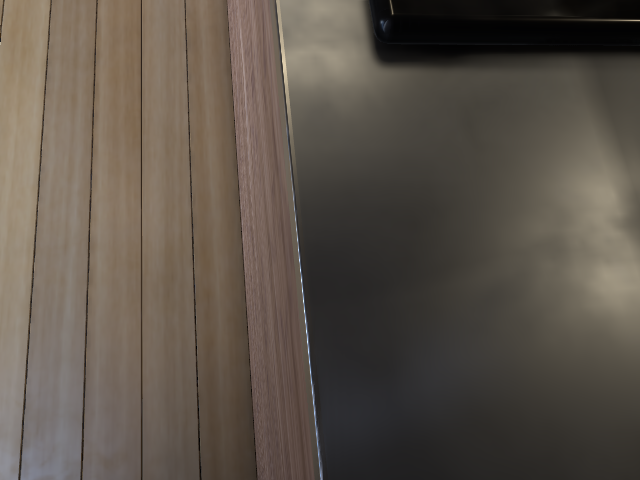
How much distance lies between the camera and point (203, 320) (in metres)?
0.983

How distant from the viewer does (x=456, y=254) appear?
16.1cm

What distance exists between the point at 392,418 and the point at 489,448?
0.090ft

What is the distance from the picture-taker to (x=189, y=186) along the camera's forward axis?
3.497ft

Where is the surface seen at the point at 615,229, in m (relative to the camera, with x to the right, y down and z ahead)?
(0.094, -0.003, 0.172)

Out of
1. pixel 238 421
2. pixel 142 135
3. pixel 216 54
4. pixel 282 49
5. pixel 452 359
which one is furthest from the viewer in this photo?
pixel 216 54

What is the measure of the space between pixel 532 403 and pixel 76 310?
0.950 metres

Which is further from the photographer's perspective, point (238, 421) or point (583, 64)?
point (238, 421)

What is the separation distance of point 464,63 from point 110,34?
1.155 metres

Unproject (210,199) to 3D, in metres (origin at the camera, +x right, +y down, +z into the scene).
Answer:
(-0.216, -0.080, 1.063)

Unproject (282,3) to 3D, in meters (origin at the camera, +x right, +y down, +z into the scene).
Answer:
(-0.013, -0.080, 0.183)

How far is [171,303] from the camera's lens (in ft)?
3.233

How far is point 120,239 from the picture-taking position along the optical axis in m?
1.011

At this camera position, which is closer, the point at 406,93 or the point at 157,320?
the point at 406,93

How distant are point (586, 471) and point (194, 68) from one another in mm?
1151

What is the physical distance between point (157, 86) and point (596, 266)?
1104 mm

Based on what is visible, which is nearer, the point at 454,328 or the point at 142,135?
the point at 454,328

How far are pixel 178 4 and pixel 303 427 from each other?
1.197m

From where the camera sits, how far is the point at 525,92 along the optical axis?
18.5 centimetres

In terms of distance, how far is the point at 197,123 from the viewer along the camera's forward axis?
3.656ft

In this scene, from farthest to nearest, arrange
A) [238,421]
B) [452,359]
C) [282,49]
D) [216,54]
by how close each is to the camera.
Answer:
[216,54] > [238,421] > [282,49] > [452,359]

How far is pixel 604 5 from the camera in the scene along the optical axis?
0.187 m

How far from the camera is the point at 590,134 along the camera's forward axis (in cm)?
18.3
